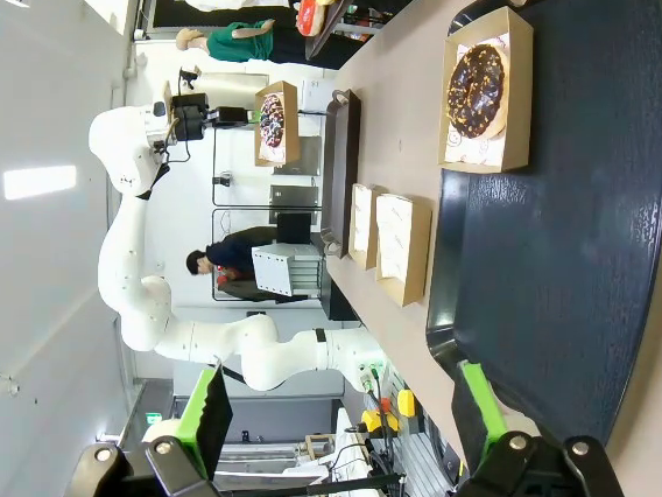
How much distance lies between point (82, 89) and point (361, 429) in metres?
3.199

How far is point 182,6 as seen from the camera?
3.691 metres

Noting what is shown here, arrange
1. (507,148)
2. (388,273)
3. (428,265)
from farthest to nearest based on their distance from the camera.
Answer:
(388,273) → (428,265) → (507,148)

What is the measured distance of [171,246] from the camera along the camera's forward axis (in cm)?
423.0

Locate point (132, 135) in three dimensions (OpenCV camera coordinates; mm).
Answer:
(-376, -214, 721)

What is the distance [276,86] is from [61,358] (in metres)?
2.950

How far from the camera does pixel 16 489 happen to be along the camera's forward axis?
1709mm

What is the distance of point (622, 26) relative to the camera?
208 mm

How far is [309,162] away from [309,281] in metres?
2.347

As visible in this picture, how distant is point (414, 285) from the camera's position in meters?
0.560

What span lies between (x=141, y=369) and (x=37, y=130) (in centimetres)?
319.6

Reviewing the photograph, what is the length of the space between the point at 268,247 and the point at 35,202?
5.246 feet

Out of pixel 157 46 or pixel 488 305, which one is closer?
pixel 488 305

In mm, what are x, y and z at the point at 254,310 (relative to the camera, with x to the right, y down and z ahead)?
(-830, 676, 4509)

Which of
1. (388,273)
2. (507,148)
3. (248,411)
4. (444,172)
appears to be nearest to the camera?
(507,148)

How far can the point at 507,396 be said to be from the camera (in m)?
0.351

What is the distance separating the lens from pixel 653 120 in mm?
197

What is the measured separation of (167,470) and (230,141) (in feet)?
14.159

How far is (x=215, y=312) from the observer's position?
449.0 centimetres

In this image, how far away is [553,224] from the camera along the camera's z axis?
30.1 centimetres

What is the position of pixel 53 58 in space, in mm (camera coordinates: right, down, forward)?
(-1866, -1286, 2204)

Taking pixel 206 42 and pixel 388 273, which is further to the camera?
pixel 206 42

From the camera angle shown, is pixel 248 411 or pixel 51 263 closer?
pixel 51 263
